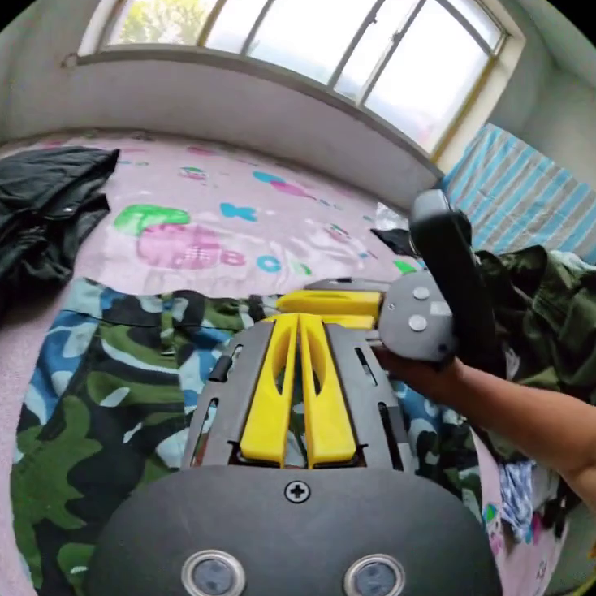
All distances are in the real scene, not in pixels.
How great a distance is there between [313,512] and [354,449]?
0.025m

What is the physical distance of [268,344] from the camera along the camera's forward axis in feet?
0.321

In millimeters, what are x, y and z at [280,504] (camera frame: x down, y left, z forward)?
(48, 4, 39)

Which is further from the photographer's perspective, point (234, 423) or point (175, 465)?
point (175, 465)

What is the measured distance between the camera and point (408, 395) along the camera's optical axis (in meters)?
0.324

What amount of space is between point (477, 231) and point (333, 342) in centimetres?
159.9

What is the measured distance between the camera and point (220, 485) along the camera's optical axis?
0.042 meters

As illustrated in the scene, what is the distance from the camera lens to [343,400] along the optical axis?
0.074m

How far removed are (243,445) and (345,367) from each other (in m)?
0.048

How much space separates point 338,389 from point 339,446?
2.2 centimetres

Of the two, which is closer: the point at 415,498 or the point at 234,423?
the point at 415,498

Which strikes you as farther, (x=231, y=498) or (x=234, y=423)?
(x=234, y=423)

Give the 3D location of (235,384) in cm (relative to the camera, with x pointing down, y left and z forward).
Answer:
(3.1, 2.3, 7.8)

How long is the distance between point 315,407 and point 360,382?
0.021 meters

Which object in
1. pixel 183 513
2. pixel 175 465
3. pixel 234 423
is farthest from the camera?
pixel 175 465

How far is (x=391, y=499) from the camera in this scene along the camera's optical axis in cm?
3.9

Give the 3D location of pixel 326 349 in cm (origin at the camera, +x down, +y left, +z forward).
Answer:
(2.2, -1.2, 9.6)

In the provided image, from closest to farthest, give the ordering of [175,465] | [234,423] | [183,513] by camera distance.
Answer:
[183,513] < [234,423] < [175,465]

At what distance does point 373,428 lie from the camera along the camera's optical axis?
0.064 metres

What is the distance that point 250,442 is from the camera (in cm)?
5.9

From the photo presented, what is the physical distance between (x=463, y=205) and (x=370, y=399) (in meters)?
1.736

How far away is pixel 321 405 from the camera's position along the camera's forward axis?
0.072 metres

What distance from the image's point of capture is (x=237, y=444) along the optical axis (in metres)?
0.060
